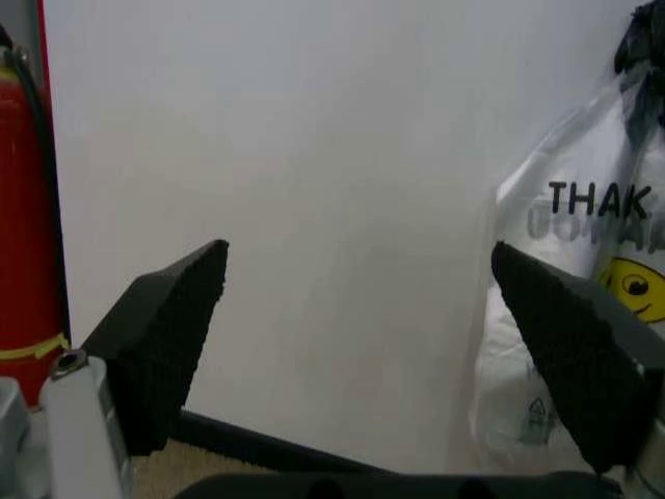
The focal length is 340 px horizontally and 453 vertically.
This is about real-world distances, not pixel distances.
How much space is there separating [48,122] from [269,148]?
0.371 metres

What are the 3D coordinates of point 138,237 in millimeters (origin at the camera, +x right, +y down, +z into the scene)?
(-302, -17, 522)

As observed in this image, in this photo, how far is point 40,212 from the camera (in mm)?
559

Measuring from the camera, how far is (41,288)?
58.6cm

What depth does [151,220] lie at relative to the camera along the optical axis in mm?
514

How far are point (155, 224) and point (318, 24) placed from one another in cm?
32.4

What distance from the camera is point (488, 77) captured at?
409 millimetres

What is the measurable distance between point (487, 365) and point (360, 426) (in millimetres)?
198

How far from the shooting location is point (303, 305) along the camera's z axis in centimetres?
49.5

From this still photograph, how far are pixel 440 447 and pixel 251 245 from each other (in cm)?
35.7

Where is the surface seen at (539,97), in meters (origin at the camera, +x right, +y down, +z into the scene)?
(0.248, -0.139, 0.404)

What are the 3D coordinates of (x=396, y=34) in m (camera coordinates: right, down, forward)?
(0.079, -0.201, 0.416)

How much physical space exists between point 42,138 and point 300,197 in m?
0.432

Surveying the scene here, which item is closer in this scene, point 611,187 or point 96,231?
point 611,187

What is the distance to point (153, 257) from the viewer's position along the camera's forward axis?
52.5 cm

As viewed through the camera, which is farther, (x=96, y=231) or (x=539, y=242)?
(x=96, y=231)

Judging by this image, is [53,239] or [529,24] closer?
[529,24]

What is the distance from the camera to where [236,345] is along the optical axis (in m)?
0.525

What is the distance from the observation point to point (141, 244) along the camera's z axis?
1.718 ft

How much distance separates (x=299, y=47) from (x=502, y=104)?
0.848 ft

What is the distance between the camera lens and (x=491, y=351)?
0.437m
